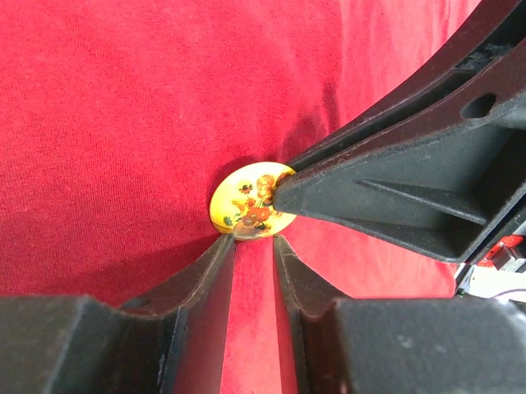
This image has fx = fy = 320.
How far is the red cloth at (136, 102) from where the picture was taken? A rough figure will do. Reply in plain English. The red cloth sits about 4 in away.
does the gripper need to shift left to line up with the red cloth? yes
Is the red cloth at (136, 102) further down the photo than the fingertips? No.
